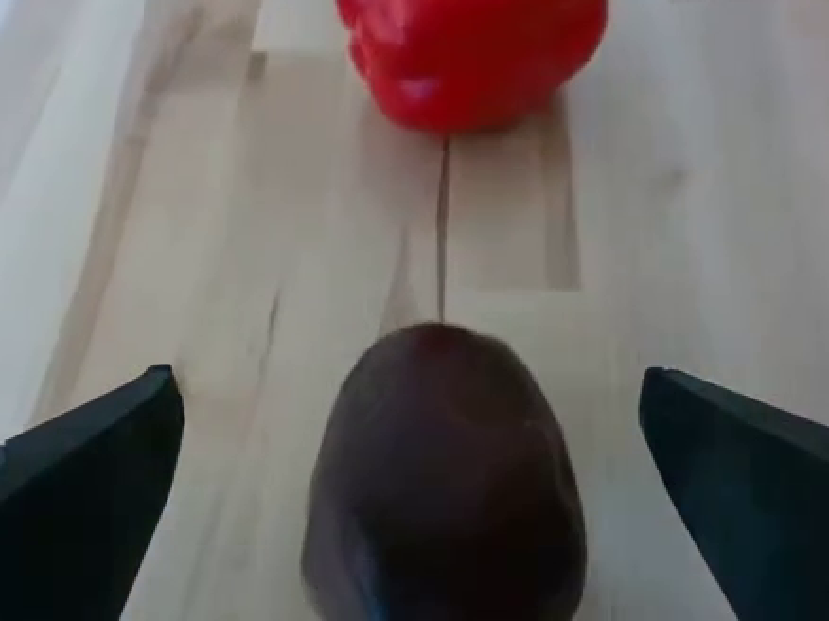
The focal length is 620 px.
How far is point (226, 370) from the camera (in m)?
0.20
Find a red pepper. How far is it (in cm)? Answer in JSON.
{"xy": [476, 14], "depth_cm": 18.1}
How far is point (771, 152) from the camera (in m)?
0.21
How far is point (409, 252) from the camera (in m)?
0.21
